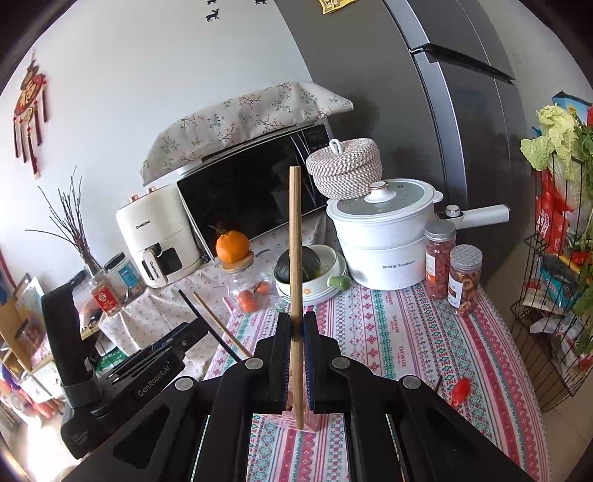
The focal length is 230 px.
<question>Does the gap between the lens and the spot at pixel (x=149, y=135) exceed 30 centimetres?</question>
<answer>yes</answer>
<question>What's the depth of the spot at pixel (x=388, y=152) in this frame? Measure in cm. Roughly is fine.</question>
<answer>64 centimetres.</answer>
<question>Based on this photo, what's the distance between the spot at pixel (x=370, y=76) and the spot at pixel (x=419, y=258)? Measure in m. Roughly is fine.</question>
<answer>0.56 metres or so.</answer>
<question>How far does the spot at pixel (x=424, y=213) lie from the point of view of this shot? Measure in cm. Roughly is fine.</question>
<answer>It's roughly 35 centimetres from the lens.</answer>
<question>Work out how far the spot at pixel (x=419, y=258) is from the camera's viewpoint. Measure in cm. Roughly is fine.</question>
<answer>That's 39 centimetres.</answer>
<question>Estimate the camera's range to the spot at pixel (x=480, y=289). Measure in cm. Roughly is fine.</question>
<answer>Looks like 35 centimetres.</answer>
